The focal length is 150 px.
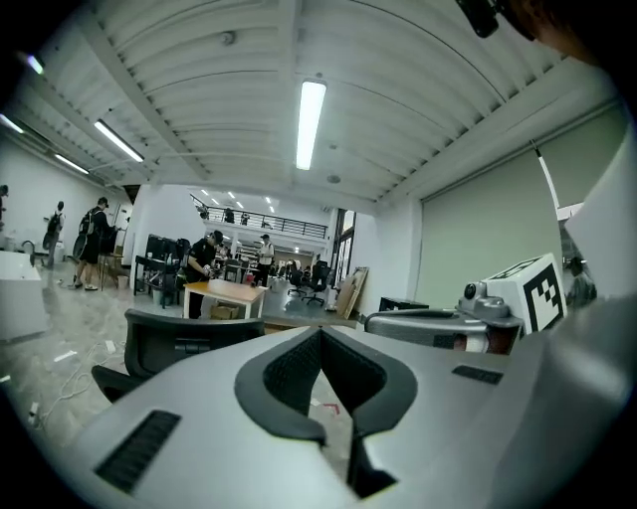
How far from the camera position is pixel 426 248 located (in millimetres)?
1962

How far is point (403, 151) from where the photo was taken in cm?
158.4

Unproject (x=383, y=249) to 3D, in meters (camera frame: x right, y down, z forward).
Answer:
(1.281, -0.099, 2.813)

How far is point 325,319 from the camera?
2945 millimetres

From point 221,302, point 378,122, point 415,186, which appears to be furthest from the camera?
point 221,302

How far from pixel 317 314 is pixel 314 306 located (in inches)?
24.91

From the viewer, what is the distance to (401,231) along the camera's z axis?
2.328 meters

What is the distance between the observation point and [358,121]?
1311mm

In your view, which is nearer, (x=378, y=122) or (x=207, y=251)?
(x=378, y=122)

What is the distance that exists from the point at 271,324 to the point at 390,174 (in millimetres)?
3214

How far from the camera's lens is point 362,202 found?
3126mm

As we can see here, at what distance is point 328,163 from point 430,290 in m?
2.395

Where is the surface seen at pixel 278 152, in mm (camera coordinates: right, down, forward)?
(-609, -1545, 1992)

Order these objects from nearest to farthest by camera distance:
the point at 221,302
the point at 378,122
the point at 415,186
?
the point at 378,122 < the point at 415,186 < the point at 221,302

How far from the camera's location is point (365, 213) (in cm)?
318.0

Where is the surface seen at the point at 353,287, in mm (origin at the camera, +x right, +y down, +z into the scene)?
(828, 791, 3416)

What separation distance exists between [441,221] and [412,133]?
120.6cm

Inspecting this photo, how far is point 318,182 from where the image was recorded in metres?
2.748

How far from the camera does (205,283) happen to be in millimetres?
1998

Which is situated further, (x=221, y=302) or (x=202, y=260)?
(x=221, y=302)

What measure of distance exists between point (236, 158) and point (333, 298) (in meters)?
3.834

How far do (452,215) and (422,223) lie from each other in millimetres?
560

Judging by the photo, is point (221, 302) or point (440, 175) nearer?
point (440, 175)
